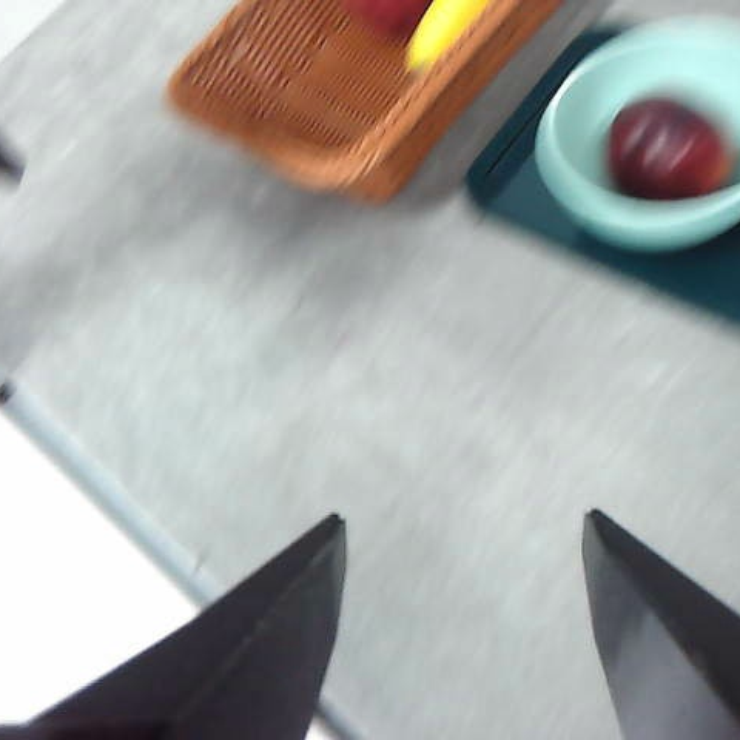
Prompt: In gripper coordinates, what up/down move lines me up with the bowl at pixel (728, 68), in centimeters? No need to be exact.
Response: Up: 9 cm.

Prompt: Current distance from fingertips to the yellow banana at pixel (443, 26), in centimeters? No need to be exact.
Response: About 38 cm.

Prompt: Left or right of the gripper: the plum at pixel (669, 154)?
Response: Right.

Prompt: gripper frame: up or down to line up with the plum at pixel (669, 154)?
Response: Up.

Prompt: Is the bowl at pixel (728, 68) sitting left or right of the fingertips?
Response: Right.

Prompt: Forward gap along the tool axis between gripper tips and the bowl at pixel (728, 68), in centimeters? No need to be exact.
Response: About 28 cm.

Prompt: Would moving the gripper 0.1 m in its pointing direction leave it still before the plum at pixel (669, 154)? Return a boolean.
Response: True

